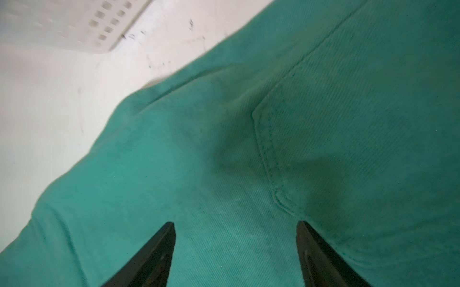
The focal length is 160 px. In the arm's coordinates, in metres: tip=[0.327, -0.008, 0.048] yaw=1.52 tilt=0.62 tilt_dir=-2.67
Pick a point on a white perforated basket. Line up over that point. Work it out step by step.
White perforated basket: pixel (75, 22)
Where the gripper would land: (246, 211)
Error right in the image ≈ -0.136 m
Error up in the image ≈ 0.146 m
Image right, in the arm's axes = (cos(yaw), sin(yaw)) = (cos(1.52), sin(1.52)) = (0.051, 0.999)
Image up, in the arm's axes = (-sin(yaw), cos(yaw)) = (-0.999, 0.051)
Move = error right * image right + error up * image up = -0.136 * (0.051, 0.999) + 0.146 * (-0.999, 0.051) = (-0.153, -0.128) m
Target = tip + move = (0.327, -0.008) + (-0.153, -0.128) = (0.174, -0.136) m
Distance to move = sqrt((-0.153)^2 + (-0.128)^2) = 0.199 m
Lined up before the move (within 0.02 m)? 0.199 >= 0.02, so no
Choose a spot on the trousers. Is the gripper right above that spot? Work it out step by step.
Trousers: pixel (198, 148)
Where the gripper would land: (246, 211)
Error right in the image ≈ -0.038 m
Error up in the image ≈ 0.045 m
Image right, in the arm's axes = (cos(yaw), sin(yaw)) = (cos(1.52), sin(1.52)) = (0.051, 0.999)
Image up, in the arm's axes = (-sin(yaw), cos(yaw)) = (-0.999, 0.051)
Move = error right * image right + error up * image up = -0.038 * (0.051, 0.999) + 0.045 * (-0.999, 0.051) = (-0.047, -0.036) m
Target = tip + move = (0.327, -0.008) + (-0.047, -0.036) = (0.280, -0.044) m
Distance to move = sqrt((-0.047)^2 + (-0.036)^2) = 0.059 m
Lined up (within 0.02 m)? 0.059 >= 0.02, so no
